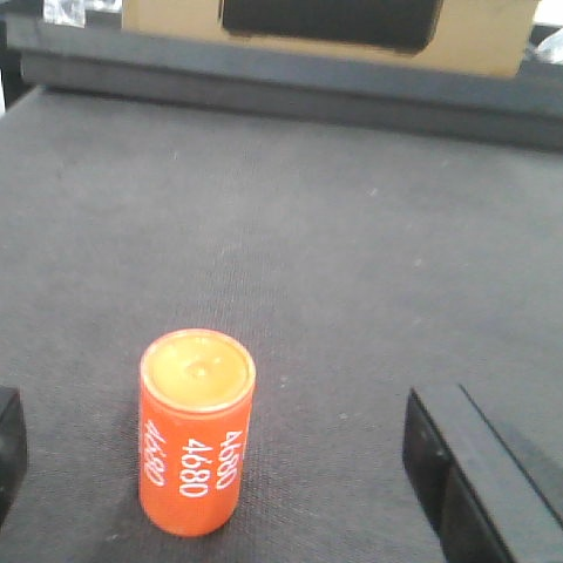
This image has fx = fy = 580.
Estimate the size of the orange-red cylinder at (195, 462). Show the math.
Actual span ≈ 8.7 cm
Opposite edges: (193, 536), (199, 329)
Span in pixels = √((199 − 193)² + (536 − 329)²) = 207 px
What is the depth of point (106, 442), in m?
0.29
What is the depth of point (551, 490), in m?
0.08
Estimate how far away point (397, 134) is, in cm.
68.0
